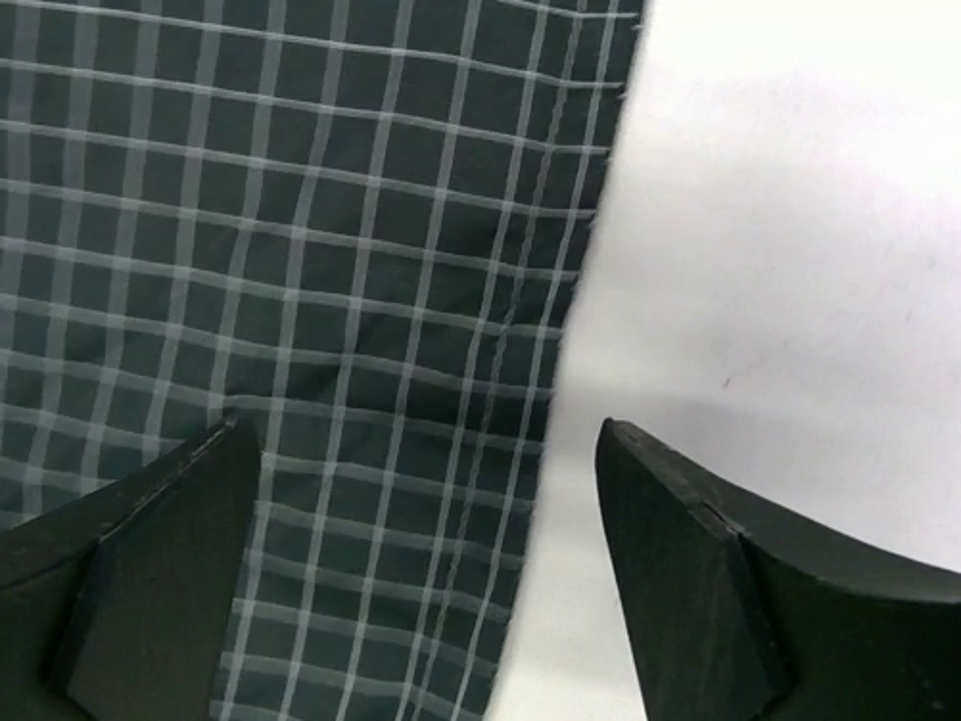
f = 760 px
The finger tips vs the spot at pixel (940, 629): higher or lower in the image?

higher

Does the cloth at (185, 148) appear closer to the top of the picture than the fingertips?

yes

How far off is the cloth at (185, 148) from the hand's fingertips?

approx. 4.5 in

